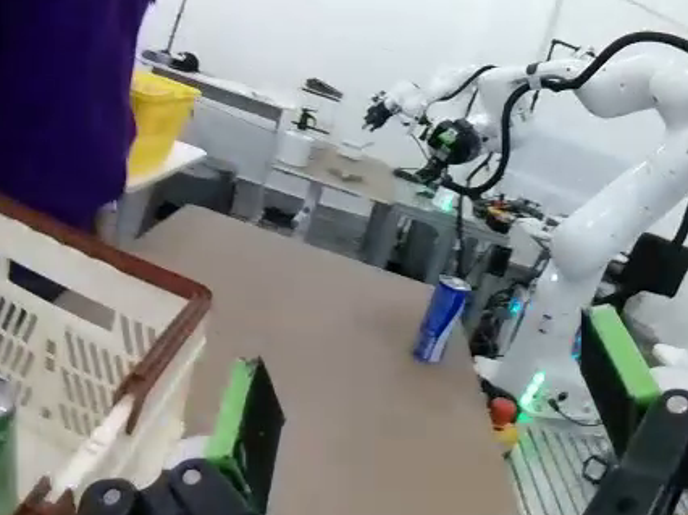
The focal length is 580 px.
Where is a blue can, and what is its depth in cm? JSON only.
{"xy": [449, 299], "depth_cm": 84.6}
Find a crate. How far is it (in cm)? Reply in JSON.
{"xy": [97, 360], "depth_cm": 40.2}
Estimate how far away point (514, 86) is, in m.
1.131
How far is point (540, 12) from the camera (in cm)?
457.6
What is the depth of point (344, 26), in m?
4.490
